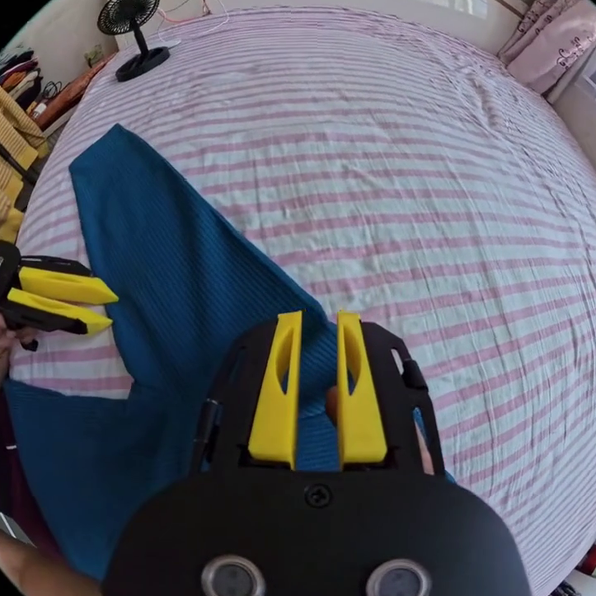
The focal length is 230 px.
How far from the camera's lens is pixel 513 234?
0.722 ft

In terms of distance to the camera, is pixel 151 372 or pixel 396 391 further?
pixel 151 372

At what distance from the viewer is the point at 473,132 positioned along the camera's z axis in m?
0.274

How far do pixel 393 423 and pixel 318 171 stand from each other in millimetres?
251

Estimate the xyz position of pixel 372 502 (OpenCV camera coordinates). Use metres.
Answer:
(0.016, 0.046, 0.038)

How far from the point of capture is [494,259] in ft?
0.691

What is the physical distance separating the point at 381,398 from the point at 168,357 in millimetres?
174

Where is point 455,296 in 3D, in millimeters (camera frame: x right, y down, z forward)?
(160, -4, 201)

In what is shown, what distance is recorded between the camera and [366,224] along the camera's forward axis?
8.65 inches

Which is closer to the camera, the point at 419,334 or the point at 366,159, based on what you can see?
the point at 419,334

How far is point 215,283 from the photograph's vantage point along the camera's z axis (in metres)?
0.190

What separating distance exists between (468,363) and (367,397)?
0.185m

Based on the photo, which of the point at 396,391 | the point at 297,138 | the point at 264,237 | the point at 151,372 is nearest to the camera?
the point at 396,391

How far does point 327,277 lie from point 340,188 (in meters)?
0.103

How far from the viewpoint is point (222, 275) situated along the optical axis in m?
0.193

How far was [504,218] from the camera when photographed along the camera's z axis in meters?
0.226

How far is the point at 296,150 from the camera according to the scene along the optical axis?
24.3 centimetres

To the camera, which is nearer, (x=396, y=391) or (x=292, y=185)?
(x=396, y=391)

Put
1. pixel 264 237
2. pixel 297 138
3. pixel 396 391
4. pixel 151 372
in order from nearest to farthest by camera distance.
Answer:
pixel 396 391
pixel 151 372
pixel 264 237
pixel 297 138

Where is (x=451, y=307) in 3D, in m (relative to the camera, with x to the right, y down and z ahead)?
(0.152, 0.008, 0.198)

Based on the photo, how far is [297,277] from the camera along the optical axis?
0.673 feet

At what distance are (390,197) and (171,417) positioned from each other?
0.982 ft

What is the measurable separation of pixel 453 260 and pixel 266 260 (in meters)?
0.193
